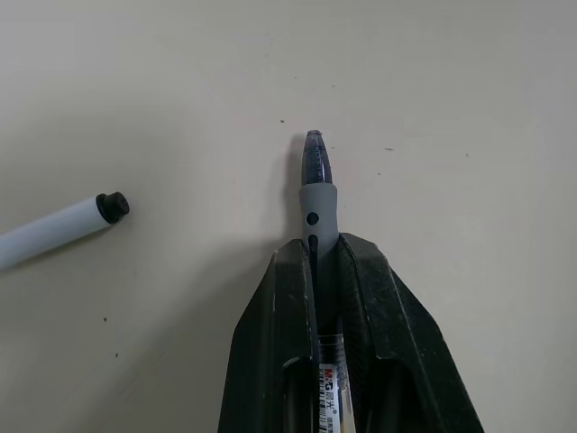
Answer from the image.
Of the pair pixel 240,372 and the dark grey marker at 314,171, the one farther out is the dark grey marker at 314,171.
The scene depth at the white marker at 56,227 is 9.9 cm.
Looking through the camera, pixel 168,244 is about 10.9 cm away.
Pixel 517,338 has a depth from the camera of 10.3 cm.
Along the camera's viewing axis, pixel 378,259 is 7.8 cm out.
